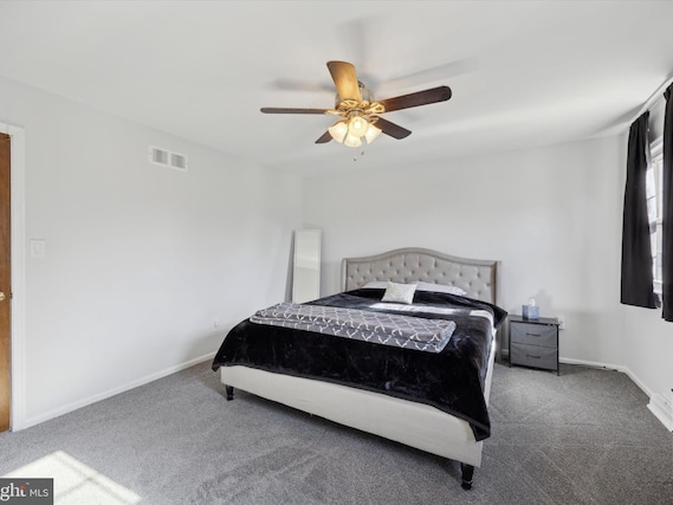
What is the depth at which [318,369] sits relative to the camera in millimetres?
2390

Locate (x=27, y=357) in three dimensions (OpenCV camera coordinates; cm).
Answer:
(-230, 79, 258)

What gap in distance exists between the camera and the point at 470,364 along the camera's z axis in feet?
6.34

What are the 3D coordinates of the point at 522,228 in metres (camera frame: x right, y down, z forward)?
(2.26, -0.29, 3.91)

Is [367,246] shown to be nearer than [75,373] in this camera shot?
No

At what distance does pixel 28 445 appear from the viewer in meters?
2.32

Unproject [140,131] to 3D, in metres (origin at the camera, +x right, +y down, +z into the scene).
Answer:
(-1.90, -1.17, 3.31)

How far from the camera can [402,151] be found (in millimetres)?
4054

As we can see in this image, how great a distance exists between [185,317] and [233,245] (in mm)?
1051

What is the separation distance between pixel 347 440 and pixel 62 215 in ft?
9.29

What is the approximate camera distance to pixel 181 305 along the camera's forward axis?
3.72 metres

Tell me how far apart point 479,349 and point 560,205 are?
2.55m

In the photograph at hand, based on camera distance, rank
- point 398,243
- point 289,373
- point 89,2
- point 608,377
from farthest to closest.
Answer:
point 398,243 → point 608,377 → point 289,373 → point 89,2

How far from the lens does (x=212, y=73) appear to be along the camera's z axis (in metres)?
2.36

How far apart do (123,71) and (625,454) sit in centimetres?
421

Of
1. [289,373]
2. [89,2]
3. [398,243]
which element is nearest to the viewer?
[89,2]

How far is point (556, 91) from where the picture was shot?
2.51 metres

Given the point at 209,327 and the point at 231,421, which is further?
the point at 209,327

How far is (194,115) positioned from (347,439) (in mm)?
2994

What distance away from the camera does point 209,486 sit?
6.17 ft

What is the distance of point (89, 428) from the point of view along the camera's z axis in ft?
8.21

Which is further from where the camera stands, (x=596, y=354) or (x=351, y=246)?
(x=351, y=246)

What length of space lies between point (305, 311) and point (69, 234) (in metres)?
2.04
